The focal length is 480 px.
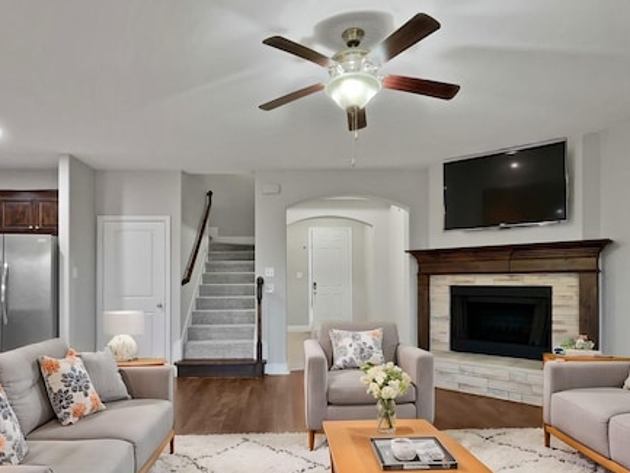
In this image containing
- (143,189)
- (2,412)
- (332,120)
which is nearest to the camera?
(2,412)

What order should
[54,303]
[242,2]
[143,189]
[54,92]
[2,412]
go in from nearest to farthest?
[2,412] < [242,2] < [54,92] < [54,303] < [143,189]

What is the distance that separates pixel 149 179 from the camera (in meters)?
6.23

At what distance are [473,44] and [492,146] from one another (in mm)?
2568

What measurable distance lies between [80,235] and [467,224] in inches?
182

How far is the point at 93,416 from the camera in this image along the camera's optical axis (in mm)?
2693

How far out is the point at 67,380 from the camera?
8.78ft

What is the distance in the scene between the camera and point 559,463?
10.6ft

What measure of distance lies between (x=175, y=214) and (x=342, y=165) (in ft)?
7.41

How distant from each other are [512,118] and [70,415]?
13.7 feet

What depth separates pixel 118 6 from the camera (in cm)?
247

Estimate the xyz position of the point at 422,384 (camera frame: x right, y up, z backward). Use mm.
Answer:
(786, -1097, -3552)

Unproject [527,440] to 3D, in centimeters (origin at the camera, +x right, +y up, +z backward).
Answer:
(160, -155, -368)

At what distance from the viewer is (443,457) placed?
2233 millimetres

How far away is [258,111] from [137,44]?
1351 mm

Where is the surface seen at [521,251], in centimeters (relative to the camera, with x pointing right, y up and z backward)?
(216, -16, -522)

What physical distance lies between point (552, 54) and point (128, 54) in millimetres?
2639

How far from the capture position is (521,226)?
531cm

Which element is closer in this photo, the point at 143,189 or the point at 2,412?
the point at 2,412

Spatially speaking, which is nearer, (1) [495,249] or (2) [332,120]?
(2) [332,120]

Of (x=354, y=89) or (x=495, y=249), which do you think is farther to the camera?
(x=495, y=249)

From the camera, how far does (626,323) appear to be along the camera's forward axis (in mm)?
4522

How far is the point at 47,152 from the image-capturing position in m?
5.17
